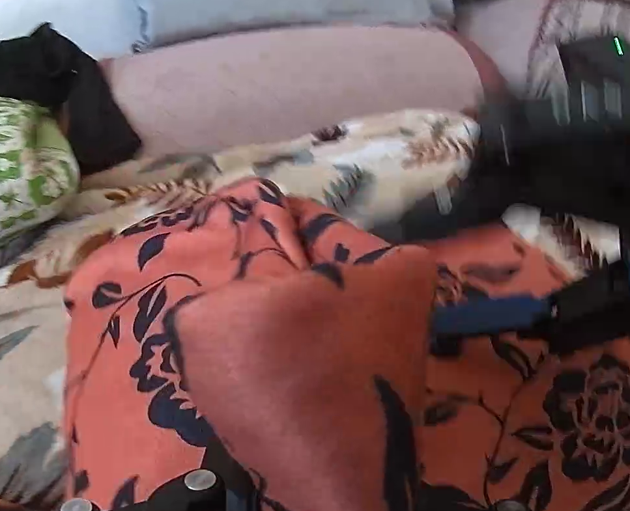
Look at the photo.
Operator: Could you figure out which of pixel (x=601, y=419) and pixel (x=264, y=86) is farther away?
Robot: pixel (x=264, y=86)
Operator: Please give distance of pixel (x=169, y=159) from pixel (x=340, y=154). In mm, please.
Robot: 233
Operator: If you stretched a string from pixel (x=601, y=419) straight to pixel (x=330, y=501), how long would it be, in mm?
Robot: 164
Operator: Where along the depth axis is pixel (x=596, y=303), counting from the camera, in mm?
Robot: 142
